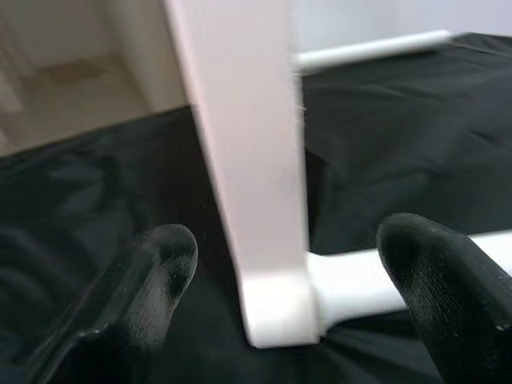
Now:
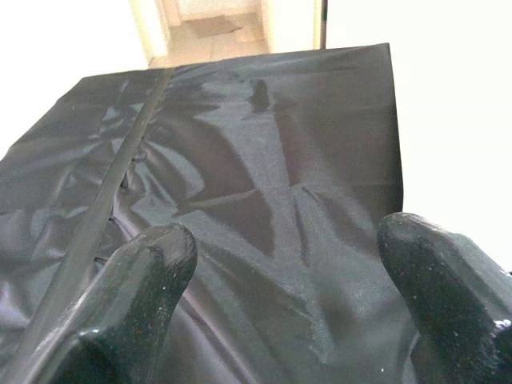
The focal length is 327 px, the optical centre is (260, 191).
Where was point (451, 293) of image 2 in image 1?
on the gripper
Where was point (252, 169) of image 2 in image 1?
hidden
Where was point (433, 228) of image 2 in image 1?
on the gripper
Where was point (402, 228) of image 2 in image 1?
on the gripper
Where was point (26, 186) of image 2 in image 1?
out of view
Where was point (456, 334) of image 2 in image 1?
on the gripper
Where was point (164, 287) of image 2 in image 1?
on the gripper
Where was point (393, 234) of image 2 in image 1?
on the gripper
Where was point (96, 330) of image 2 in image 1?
on the gripper
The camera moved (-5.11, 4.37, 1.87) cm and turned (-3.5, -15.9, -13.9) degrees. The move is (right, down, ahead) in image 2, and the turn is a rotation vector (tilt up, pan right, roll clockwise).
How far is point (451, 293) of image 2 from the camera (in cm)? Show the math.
Match in image 1: it moves with the camera, so can't triangulate
Estimated depth ≈ 6.8 cm
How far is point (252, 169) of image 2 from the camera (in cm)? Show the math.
Match in image 1: hidden, so can't triangulate
Estimated depth ≈ 23.5 cm
